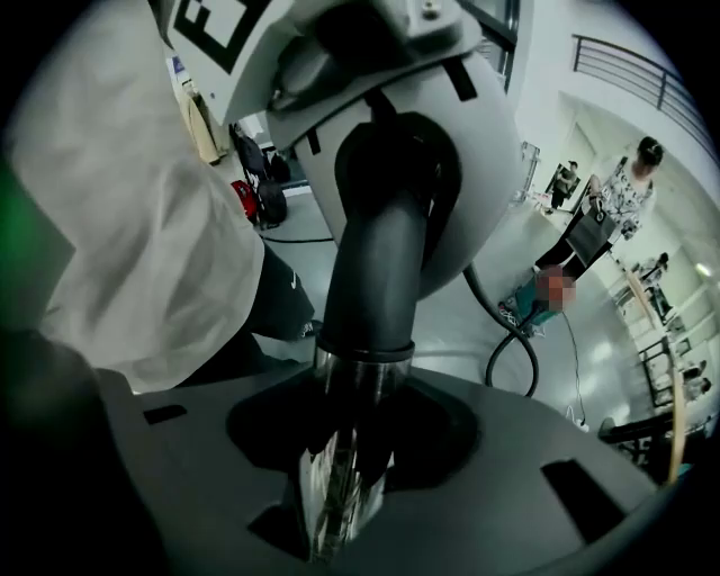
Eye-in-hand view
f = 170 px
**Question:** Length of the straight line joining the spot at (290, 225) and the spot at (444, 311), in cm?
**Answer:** approximately 161.3 centimeters

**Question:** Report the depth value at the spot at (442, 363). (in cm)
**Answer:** approximately 86.3 centimeters

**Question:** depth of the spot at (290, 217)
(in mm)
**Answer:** approximately 1750 millimeters

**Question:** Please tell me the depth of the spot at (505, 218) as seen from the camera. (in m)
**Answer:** approximately 1.943 meters

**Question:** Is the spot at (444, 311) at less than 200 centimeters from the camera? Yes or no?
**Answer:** yes

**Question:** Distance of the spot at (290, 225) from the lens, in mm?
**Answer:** approximately 1664 millimeters

